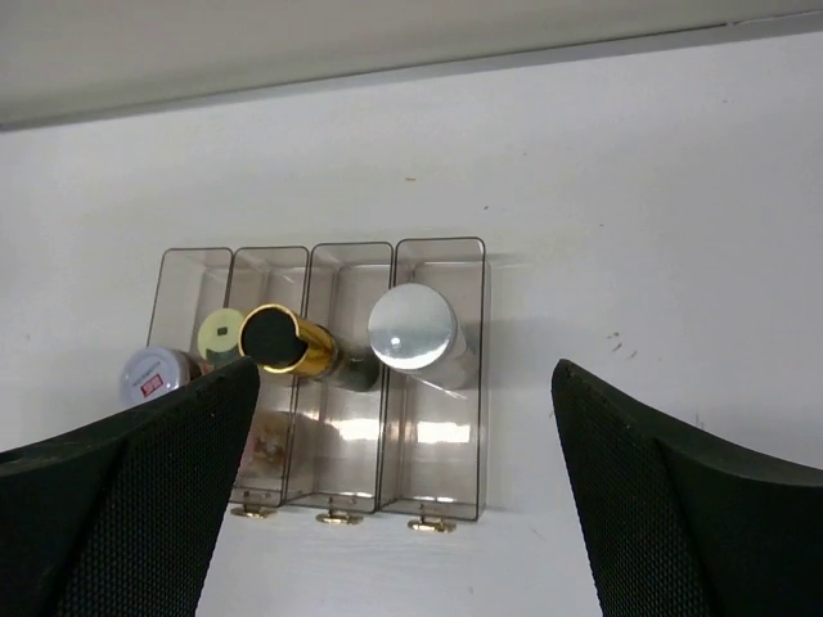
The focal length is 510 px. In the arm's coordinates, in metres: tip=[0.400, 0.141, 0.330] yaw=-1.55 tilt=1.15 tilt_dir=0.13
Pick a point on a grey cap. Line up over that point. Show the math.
Grey cap: at (412, 328)
Going straight down, the gripper lands at: (503, 419)
Error right in the picture ≈ -0.042 m
Error up in the picture ≈ 0.050 m
Picture right, in the arm's axes = (cos(yaw), sin(yaw)) = (cos(-1.55), sin(-1.55)) = (0.021, -1.000)
Picture up, in the arm's axes = (-sin(yaw), cos(yaw)) = (1.000, 0.021)
Move = error right × picture right + error up × picture up = -0.042 × (0.021, -1.000) + 0.050 × (1.000, 0.021) = (0.049, 0.043) m
Goal = tip + move = (0.400, 0.141) + (0.049, 0.043) = (0.449, 0.184) m
Distance to move = √(0.049² + 0.043²) = 0.065 m
Lined up to begin with (within 0.02 m)? 0.065 ≥ 0.02, so no
